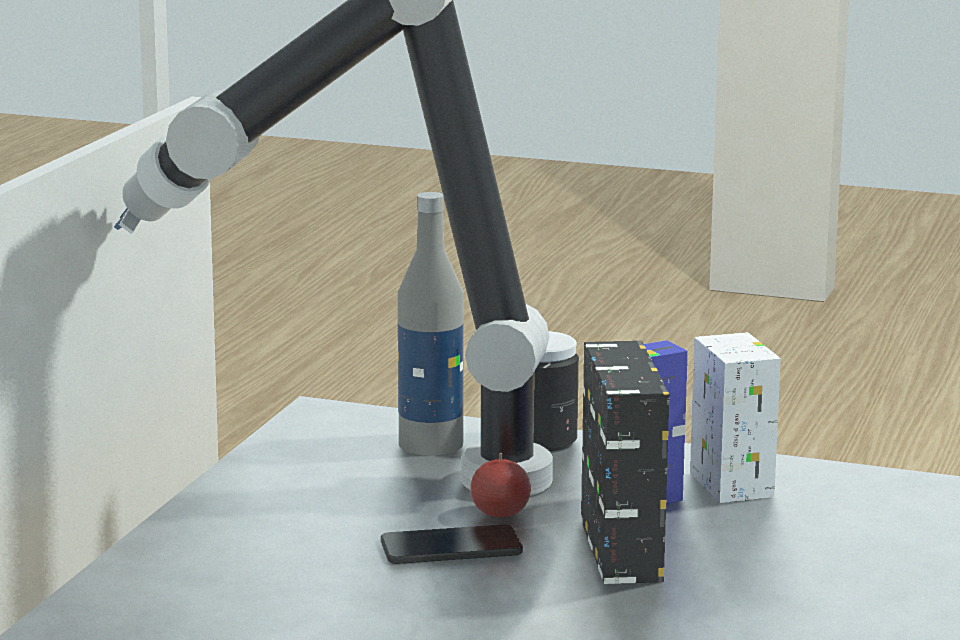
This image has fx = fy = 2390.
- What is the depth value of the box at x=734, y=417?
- ~8.5 feet
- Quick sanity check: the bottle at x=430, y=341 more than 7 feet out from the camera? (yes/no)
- yes
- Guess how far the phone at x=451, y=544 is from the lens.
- ~8.2 feet
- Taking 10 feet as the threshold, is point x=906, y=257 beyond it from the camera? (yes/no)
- yes
